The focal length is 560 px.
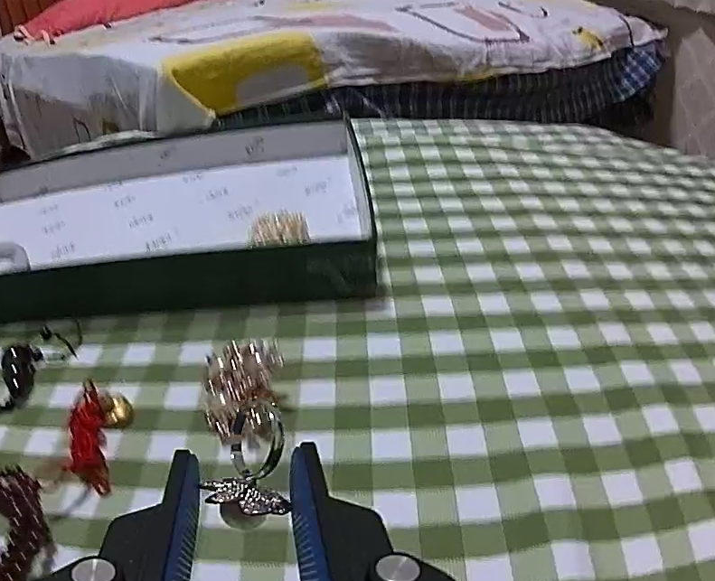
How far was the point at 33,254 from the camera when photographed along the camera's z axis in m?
0.341

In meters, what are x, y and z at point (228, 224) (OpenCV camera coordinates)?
(-0.083, -0.043, 0.352)

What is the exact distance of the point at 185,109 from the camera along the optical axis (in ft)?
2.007

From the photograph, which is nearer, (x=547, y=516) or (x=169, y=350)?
(x=547, y=516)

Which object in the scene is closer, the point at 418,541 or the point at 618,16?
the point at 418,541

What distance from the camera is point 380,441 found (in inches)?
7.96

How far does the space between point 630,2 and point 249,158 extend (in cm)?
146.4

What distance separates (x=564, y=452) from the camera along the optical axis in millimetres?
194

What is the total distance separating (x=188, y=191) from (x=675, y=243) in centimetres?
35.6

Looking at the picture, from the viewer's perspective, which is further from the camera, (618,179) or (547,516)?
(618,179)

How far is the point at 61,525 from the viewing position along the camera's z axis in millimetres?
165

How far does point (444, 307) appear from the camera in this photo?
0.272 meters

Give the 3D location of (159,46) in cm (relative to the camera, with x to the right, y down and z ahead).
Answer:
(-27.3, -36.5, 72.1)

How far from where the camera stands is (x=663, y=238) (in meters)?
0.331

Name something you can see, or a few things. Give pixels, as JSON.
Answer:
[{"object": "silver ring", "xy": [251, 495]}]

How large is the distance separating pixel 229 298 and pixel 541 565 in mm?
191

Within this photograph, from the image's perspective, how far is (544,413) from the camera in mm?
211

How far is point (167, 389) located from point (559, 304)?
195 mm
